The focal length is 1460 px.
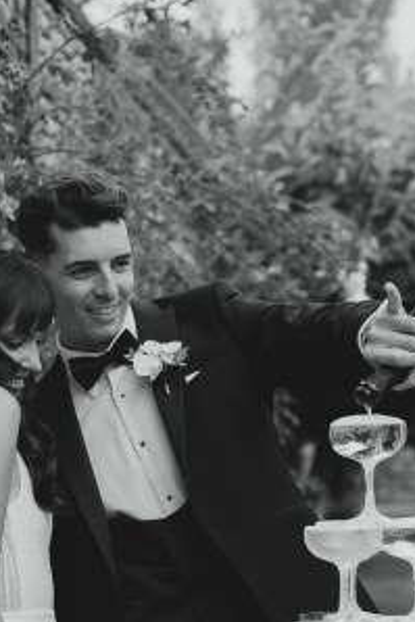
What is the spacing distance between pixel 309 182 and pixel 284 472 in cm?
771

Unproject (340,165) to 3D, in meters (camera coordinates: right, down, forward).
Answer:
(0.98, -1.06, 10.90)

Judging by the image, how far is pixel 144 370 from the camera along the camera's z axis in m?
3.39

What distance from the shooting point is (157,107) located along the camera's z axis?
27.0 feet

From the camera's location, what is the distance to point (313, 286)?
8281 mm

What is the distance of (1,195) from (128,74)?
2.85 meters

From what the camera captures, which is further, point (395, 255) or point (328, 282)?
point (395, 255)

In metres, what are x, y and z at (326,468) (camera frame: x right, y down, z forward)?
(1.37, 1.82, 16.81)

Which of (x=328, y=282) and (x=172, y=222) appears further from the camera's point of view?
(x=328, y=282)

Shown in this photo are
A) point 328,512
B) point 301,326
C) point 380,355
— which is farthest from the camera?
point 328,512

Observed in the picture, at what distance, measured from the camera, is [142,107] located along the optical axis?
314 inches

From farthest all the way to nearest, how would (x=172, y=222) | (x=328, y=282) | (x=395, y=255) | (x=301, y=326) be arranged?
(x=395, y=255) → (x=328, y=282) → (x=172, y=222) → (x=301, y=326)

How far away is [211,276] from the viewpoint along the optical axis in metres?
7.94

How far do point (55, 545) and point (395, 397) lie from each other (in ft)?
33.8

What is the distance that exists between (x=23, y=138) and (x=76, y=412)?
7.19 ft

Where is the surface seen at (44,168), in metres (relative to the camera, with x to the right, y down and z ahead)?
(-0.63, -0.55, 5.74)

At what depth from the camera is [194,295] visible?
3.67m

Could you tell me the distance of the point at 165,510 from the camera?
11.1 ft

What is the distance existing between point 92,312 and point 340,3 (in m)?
31.1

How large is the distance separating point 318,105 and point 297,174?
2.05ft

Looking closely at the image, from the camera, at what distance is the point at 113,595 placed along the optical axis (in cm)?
323

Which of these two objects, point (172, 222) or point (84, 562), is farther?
point (172, 222)

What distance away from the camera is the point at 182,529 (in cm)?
335
